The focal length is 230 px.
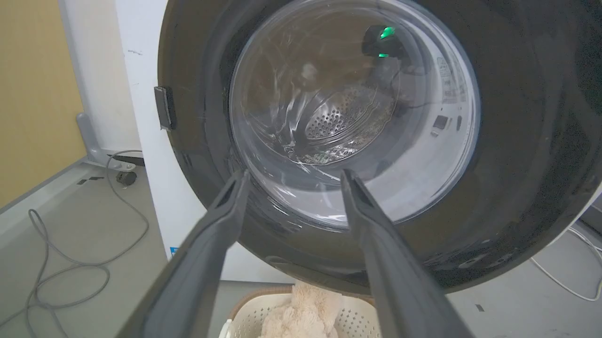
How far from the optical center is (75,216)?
73.0 centimetres

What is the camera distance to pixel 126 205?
31.37 inches

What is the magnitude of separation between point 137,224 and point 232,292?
41.0cm

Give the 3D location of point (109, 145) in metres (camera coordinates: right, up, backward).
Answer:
(-0.799, 0.076, -0.954)

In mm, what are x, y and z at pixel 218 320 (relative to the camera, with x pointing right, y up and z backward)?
(-178, -353, -506)

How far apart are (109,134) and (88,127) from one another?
0.085 m

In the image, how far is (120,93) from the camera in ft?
2.777

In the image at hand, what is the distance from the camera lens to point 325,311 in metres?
0.408

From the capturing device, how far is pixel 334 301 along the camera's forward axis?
41.0 centimetres

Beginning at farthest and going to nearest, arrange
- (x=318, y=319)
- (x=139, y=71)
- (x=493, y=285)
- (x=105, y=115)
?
(x=105, y=115) > (x=493, y=285) > (x=318, y=319) > (x=139, y=71)

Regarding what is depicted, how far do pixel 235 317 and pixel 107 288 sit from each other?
0.397 metres

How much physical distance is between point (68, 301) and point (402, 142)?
32.00 inches

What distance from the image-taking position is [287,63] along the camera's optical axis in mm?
352

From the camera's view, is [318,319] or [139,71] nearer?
[139,71]

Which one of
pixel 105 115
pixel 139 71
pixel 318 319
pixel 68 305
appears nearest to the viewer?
pixel 139 71

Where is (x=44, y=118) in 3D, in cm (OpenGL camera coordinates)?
(-81.8, 14.9, -70.0)

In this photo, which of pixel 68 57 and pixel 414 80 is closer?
pixel 414 80

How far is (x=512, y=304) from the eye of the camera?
616 millimetres

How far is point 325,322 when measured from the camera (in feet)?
1.335

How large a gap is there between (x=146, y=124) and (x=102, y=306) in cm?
47.0

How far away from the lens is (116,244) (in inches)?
25.85

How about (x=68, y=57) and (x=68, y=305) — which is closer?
(x=68, y=305)

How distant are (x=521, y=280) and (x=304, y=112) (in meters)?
0.892
